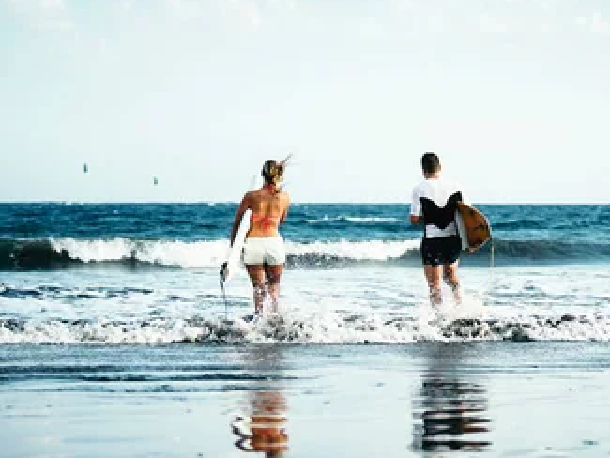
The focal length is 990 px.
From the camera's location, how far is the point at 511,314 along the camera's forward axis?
11494mm

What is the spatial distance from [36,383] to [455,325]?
4.98 metres

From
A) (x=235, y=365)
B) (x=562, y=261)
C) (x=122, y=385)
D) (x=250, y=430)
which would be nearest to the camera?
(x=250, y=430)

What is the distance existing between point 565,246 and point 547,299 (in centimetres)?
1634

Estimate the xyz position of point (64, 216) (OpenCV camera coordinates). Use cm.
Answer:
(-1292, -68, 5443)

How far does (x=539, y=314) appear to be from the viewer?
38.0 ft

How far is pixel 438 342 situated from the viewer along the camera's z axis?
985 cm

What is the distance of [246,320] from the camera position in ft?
36.0

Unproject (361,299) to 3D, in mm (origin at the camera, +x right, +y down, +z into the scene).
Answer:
(830, 1033, 14492)

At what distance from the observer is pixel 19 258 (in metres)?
26.9

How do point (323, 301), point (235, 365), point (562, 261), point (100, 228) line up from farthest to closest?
point (100, 228), point (562, 261), point (323, 301), point (235, 365)

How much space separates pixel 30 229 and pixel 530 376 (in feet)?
120

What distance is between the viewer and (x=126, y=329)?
10.4 metres

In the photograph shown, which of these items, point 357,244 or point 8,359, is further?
point 357,244

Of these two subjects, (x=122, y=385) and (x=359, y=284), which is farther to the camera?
(x=359, y=284)

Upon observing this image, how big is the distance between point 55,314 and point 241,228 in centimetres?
311

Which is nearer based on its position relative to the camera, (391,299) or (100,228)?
(391,299)

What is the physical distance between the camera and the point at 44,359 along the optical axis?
846 cm

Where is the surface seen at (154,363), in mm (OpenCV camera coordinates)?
(-1206, 1082, 8134)

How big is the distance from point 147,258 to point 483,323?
59.3 feet

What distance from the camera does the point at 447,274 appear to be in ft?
36.8

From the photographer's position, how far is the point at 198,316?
11.8 meters

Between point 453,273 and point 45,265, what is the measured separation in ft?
57.1
